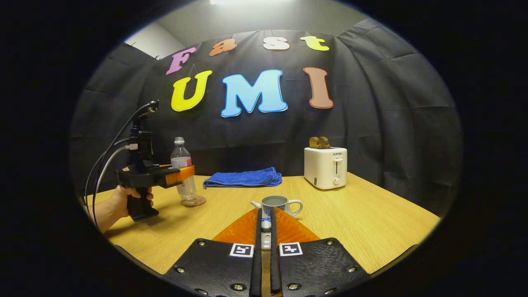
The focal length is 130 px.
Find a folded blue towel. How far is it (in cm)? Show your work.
Pixel: (243, 178)
Endpoints: (207, 178), (281, 176)
Size in the image = sqrt((281 - 207)**2 + (178 - 176)**2) = 74 px
Actual size ~ 34.8 cm
Depth = focal length * actual size / size in the image = 130 * 34.8 / 74 = 61.1 cm
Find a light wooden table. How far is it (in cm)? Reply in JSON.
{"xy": [363, 214], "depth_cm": 22.3}
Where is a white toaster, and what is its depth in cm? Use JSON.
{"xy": [326, 167], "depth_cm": 42.2}
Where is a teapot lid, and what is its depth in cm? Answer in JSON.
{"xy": [266, 225], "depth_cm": 10.1}
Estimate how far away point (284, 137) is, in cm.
66.9
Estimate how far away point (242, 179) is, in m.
0.562
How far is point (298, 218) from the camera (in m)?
0.278
